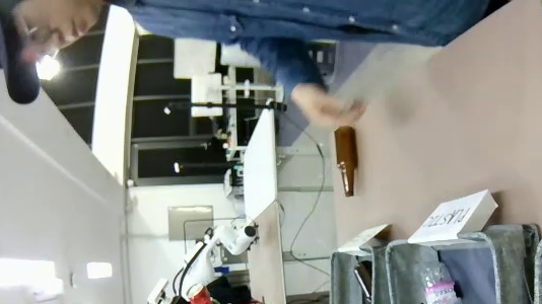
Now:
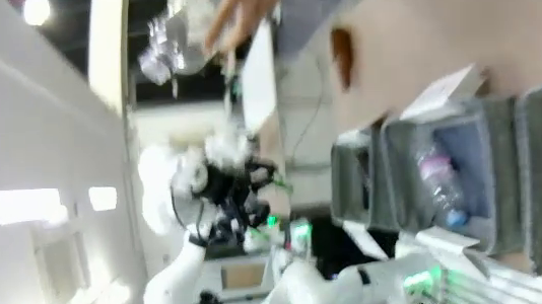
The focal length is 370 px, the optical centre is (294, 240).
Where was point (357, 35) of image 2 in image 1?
[363, 138]
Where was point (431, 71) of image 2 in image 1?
[438, 187]
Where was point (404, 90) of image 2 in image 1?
[409, 203]
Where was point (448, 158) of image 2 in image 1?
[452, 285]
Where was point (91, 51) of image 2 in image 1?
[97, 119]
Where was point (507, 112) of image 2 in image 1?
[520, 248]
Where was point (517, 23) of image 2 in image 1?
[532, 144]
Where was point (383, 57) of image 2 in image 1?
[388, 166]
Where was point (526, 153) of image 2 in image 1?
[539, 303]
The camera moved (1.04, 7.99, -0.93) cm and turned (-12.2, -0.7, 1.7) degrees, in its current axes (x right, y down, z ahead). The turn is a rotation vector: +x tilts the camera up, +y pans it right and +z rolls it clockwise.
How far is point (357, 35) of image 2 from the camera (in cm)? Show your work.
Match in image 1: (363, 138)
Lens distortion: too large to triangulate
Depth ≈ 85.1 cm
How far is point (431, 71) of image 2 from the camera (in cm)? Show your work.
Match in image 1: (438, 187)
Lens distortion: too large to triangulate
Depth ≈ 61.4 cm
